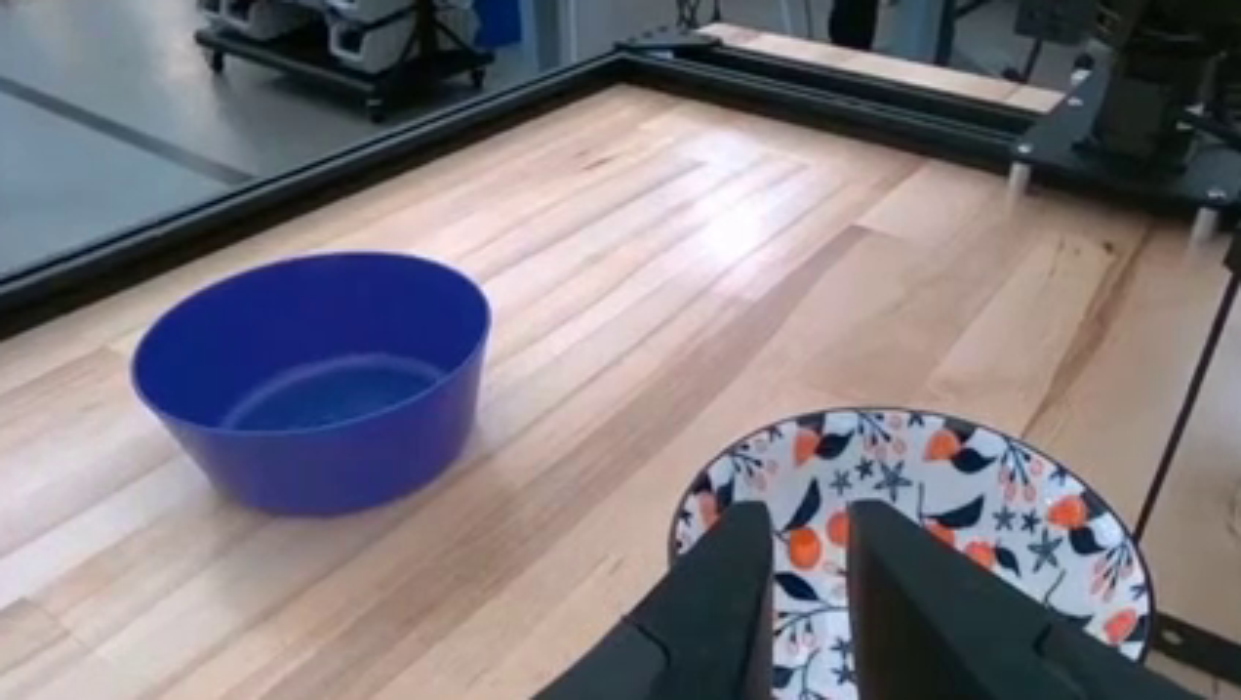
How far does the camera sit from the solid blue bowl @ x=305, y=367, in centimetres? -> The solid blue bowl @ x=305, y=367 sits about 38.3 centimetres away.
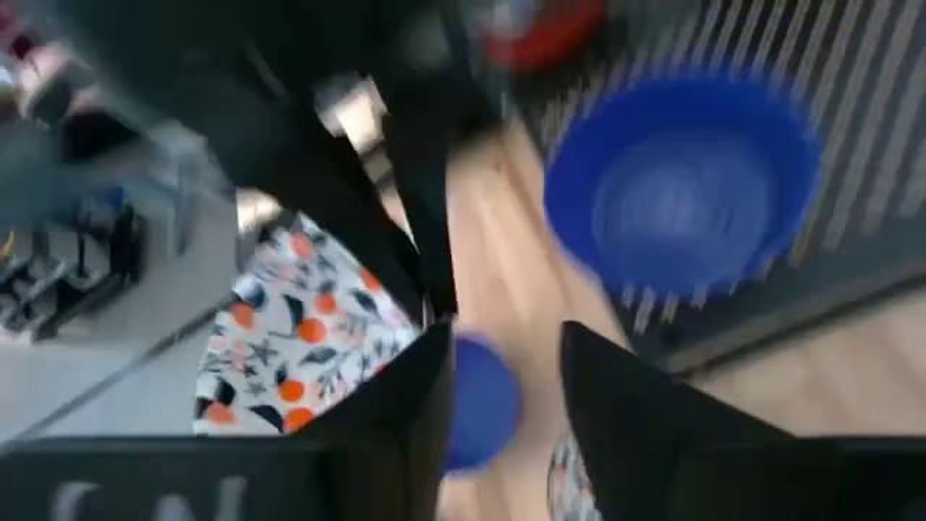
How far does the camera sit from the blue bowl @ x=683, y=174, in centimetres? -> The blue bowl @ x=683, y=174 sits about 25.8 centimetres away.
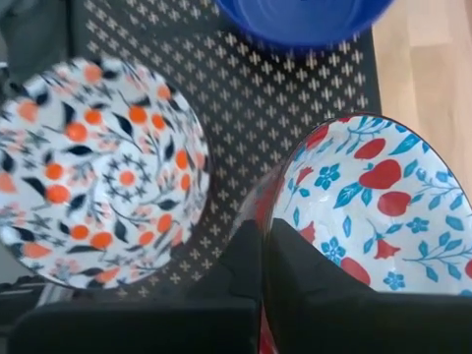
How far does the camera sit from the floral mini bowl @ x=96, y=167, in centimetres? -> The floral mini bowl @ x=96, y=167 sits about 20.7 centimetres away.
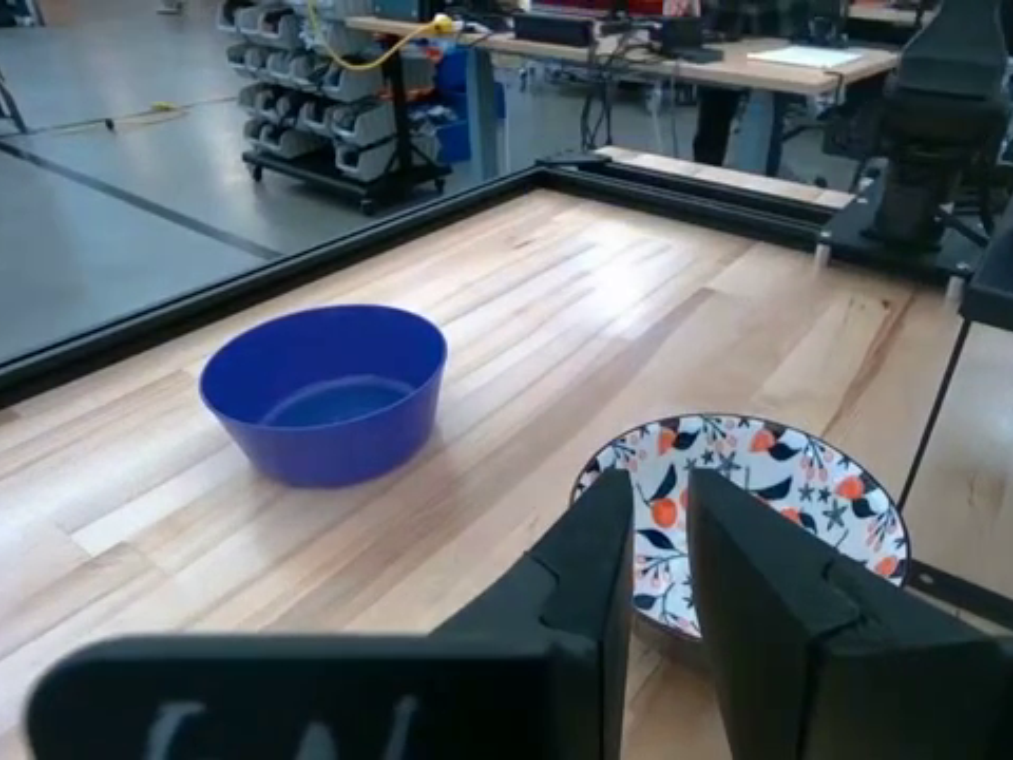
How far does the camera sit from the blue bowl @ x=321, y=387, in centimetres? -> The blue bowl @ x=321, y=387 sits about 39.7 centimetres away.
